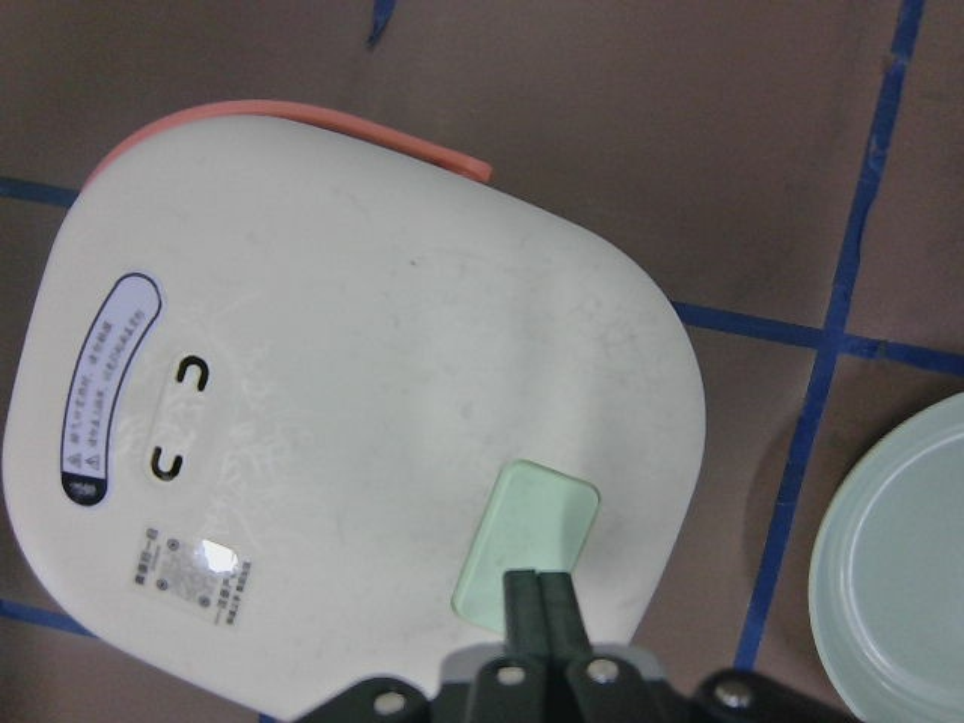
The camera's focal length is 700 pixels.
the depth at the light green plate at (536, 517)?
about 0.17 m
